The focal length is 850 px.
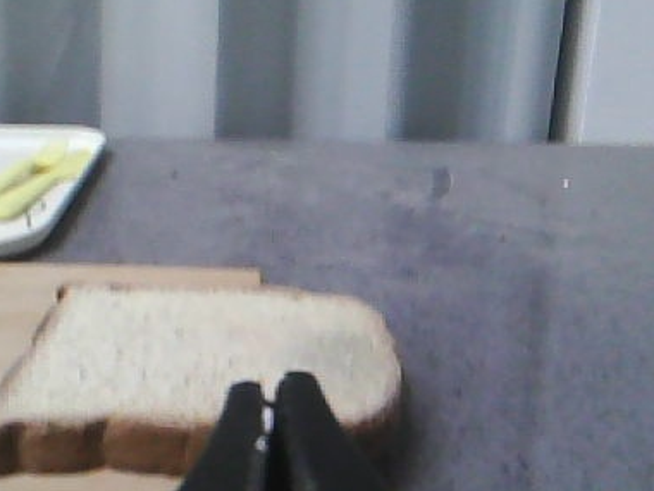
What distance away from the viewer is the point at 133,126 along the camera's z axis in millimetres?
758

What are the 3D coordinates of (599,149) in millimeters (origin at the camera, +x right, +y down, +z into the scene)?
(233, -83, 747)

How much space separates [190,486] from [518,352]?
1.056ft

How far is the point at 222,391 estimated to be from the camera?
28.8 centimetres

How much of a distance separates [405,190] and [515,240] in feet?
0.37

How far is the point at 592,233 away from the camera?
54.4 centimetres

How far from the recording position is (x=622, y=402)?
1.163ft

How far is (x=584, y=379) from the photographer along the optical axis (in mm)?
370

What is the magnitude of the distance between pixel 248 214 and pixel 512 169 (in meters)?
0.24

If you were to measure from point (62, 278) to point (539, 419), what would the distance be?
22.6 cm

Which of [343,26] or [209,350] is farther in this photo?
[343,26]

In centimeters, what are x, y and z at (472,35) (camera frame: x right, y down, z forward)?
(12.5, -18.1, 73.6)

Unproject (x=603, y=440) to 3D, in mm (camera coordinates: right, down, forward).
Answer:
(102, 72, 328)

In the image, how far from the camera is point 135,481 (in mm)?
269

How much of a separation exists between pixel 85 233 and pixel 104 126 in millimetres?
275

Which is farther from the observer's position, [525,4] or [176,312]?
[525,4]

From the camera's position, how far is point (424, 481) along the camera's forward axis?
30.0cm

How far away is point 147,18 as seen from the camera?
722 mm

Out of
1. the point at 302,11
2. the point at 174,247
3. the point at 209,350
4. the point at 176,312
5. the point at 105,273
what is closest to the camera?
the point at 209,350

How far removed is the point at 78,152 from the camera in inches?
25.41

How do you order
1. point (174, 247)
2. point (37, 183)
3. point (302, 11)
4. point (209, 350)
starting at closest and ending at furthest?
point (209, 350), point (174, 247), point (37, 183), point (302, 11)

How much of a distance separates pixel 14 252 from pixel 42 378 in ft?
0.65

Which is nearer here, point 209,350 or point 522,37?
point 209,350
